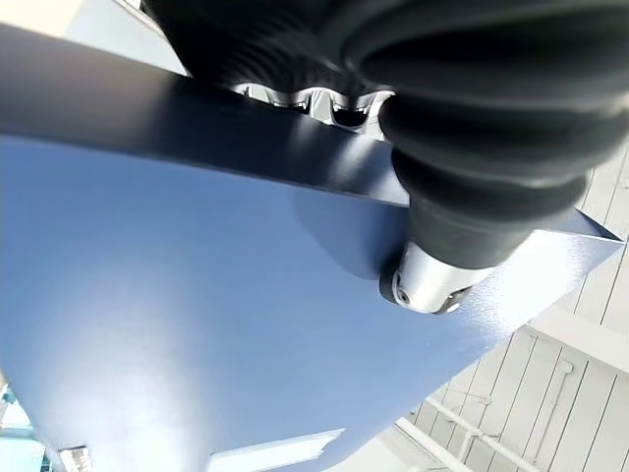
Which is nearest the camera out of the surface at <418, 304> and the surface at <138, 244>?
surface at <138, 244>
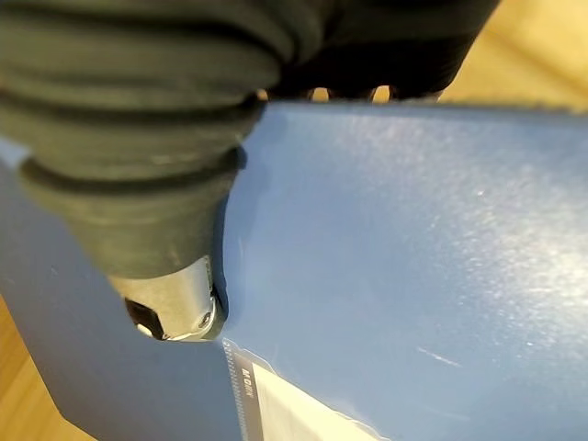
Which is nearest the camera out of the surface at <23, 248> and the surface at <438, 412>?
surface at <438, 412>
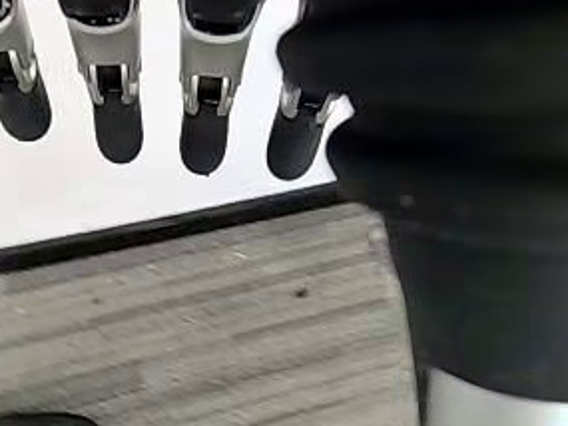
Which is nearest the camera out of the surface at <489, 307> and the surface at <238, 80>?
surface at <489, 307>
